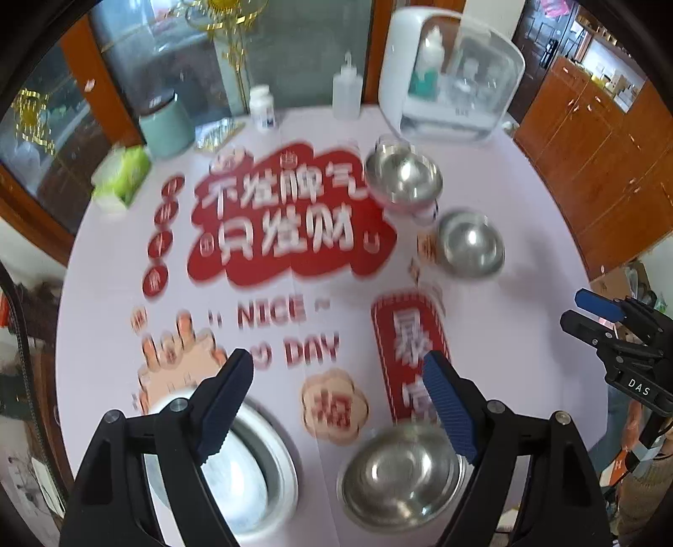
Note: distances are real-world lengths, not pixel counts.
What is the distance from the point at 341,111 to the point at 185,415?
0.582 metres

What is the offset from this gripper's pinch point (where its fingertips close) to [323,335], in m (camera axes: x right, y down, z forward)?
(-0.014, 0.029, 0.196)

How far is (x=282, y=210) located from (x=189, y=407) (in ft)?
1.191

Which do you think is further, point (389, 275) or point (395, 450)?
point (389, 275)

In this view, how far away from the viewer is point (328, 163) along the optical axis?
0.434m

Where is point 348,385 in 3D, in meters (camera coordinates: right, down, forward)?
(0.018, 0.123, 0.305)

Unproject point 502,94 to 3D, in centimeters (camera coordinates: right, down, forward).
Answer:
(34.4, -39.4, 33.6)

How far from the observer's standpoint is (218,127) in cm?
47.0

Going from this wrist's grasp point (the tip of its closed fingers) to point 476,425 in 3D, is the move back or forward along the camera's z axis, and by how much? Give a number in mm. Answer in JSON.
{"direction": "back", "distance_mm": 68}

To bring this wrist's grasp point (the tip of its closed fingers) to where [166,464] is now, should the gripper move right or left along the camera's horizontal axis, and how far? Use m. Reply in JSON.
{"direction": "left", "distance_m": 0.043}

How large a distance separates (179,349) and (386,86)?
603 millimetres

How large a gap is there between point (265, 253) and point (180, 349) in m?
0.187

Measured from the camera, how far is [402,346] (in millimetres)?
324

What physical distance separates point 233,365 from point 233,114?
0.660 metres

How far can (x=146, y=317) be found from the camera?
322mm

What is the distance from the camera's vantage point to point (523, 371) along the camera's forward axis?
0.310 meters

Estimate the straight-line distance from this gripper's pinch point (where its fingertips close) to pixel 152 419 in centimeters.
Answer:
9.2

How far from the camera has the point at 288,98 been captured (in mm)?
508

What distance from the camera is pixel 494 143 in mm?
499

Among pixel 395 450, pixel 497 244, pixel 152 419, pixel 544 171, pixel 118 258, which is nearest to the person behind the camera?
pixel 152 419

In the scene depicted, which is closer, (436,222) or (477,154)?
(436,222)

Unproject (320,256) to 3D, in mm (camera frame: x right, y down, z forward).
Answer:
(-20, -41, 365)

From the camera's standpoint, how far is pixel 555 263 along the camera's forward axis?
1.253ft

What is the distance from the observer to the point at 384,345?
0.323 metres

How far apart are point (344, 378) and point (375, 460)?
0.118 m

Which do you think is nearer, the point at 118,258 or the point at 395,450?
the point at 395,450

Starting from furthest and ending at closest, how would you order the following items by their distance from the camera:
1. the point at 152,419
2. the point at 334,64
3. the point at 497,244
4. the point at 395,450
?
the point at 334,64
the point at 497,244
the point at 395,450
the point at 152,419
